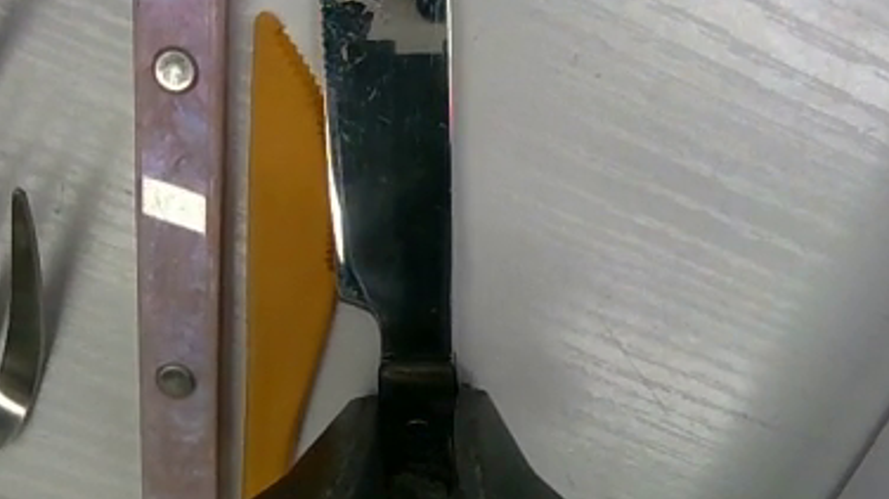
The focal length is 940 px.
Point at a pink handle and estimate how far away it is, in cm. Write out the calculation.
Pixel: (178, 13)
Edge pixels: (138, 269), (221, 269)
Size in pixels = 221 - 138 = 83 px
Real size: about 1.2 cm
Distance from the camera = focal length * real size / size in pixels = 940 * 1.2 / 83 = 13.6 cm
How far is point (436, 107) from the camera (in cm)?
13.1
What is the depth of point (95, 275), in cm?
14.0
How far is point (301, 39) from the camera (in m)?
0.13
